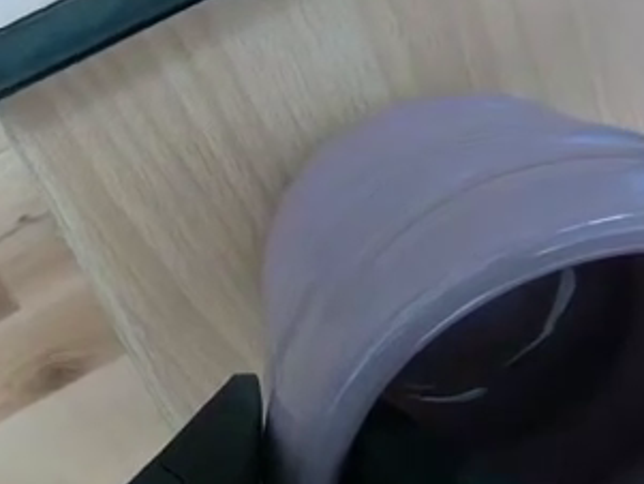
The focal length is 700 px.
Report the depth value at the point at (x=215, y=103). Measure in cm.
Roughly 16.5 centimetres.
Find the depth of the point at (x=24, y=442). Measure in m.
I'd say 0.316 metres.
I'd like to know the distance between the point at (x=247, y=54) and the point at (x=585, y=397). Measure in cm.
approx 10.7 centimetres
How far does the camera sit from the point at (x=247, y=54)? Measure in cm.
16.5 centimetres.
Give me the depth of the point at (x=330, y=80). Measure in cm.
That's 17.2 centimetres.
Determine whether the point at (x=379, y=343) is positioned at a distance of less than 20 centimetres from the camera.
yes
